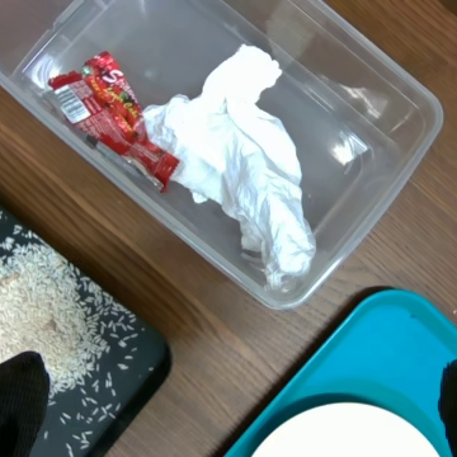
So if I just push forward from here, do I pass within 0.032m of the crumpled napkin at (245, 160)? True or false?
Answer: true
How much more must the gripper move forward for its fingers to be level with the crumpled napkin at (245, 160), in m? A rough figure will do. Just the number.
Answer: 0.24
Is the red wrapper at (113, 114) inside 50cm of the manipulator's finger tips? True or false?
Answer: true
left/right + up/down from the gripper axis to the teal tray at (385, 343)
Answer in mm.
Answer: right 126, down 184
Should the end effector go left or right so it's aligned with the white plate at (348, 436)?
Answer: right
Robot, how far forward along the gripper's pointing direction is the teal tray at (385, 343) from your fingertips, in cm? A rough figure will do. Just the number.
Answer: 22
